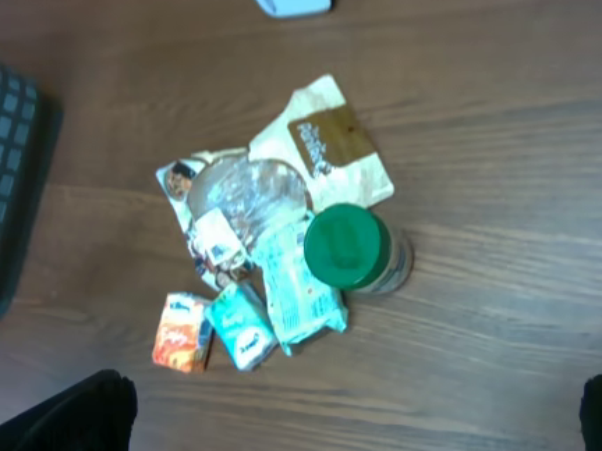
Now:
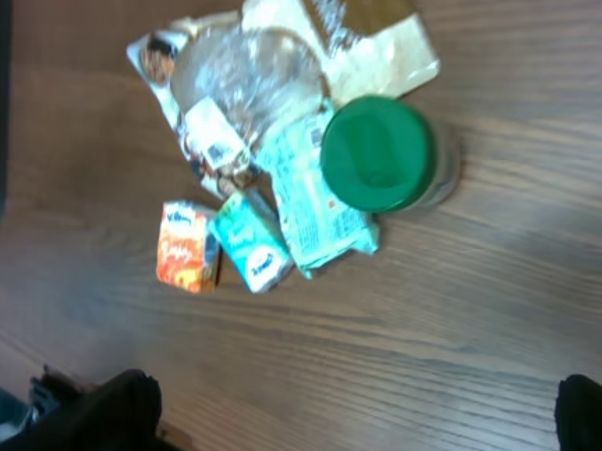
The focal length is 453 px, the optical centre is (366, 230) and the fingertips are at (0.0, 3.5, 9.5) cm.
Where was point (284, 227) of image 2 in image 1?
[271, 310]
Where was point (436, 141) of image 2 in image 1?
[389, 235]
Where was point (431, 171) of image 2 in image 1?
[385, 257]
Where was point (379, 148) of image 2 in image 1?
[347, 239]
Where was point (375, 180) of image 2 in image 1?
[344, 263]
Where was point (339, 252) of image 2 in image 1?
[315, 329]
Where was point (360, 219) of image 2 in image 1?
[332, 301]
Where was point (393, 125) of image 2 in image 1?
[357, 223]
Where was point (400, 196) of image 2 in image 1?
[362, 274]
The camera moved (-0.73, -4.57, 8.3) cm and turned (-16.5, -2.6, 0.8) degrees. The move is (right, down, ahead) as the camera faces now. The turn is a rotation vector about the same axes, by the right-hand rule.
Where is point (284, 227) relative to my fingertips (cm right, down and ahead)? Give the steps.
Same point in image 1: (271, 310)
Lens distortion: small
With the camera's turn undone = (271, 310) rotated by (16.5, 2.6, -0.8) degrees = (293, 180)
Disparity in y = 180 − 227 = -47 px
Pixels from centre = 180 − 230 = -50 px
Depth = (focal length × move down − pixels from centre × move ahead) / disparity = (453 × (-4.57) − (-50) × 8.3) / (-47) = (-2070.21 − (-415)) / (-47) = -1655.21 / (-47) = 35.2 cm
Right of the camera = (x − centre x) × depth / focal length = (284 − 366) × 35.2 / 453 = -6.4 cm
Down from the camera = (y − centre y) × depth / focal length = (227 − 230) × 35.2 / 453 = -0.2 cm
From the fingertips = (right, down, depth) − fingertips = (-6.4, -0.2, 35.2) − (0.0, 3.5, 9.5) = (-6.4, -3.7, 25.7) cm
Between the fingers? no
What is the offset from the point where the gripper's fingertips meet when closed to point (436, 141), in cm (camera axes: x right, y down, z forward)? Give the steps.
Same point in image 1: (389, 235)
Lens distortion: small
With the camera's turn undone = (389, 235) rotated by (16.5, 2.6, -0.8) degrees = (410, 101)
Disparity in y = 101 − 141 = -40 px
Pixels from centre = 101 − 230 = -129 px
Depth = (focal length × move down − pixels from centre × move ahead) / disparity = (453 × (-4.57) − (-129) × 8.3) / (-40) = (-2070.21 − (-1070.7)) / (-40) = -999.51 / (-40) = 25.0 cm
Right of the camera = (x − centre x) × depth / focal length = (436 − 366) × 25.0 / 453 = 3.9 cm
Down from the camera = (y − centre y) × depth / focal length = (141 − 230) × 25.0 / 453 = -4.9 cm
From the fingertips = (right, down, depth) − fingertips = (3.9, -4.9, 25.0) − (0.0, 3.5, 9.5) = (3.9, -8.4, 15.5) cm
Between the fingers? no
